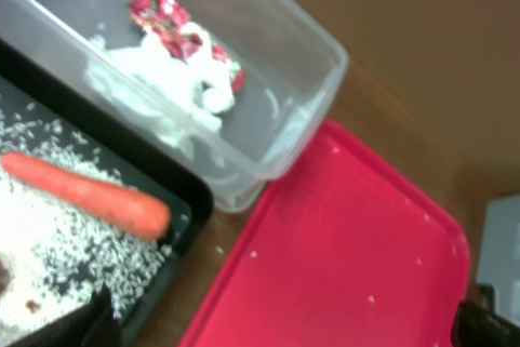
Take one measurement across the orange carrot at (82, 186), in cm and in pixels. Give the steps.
Physical size ≈ 13.0 cm
Endpoints: (11, 152), (167, 227)
Apparent size = sqrt((167 - 11)^2 + (227 - 152)^2) = 173 px
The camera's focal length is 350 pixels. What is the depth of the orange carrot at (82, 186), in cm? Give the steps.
Depth = focal length * physical size / apparent size = 350 * 13.0 / 173 = 26.3 cm
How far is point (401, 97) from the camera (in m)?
0.54
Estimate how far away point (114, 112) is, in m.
0.29
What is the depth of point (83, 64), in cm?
24.9
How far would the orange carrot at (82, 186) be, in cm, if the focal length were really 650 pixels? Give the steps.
Depth = focal length * physical size / apparent size = 650 * 13.0 / 173 = 48.8 cm
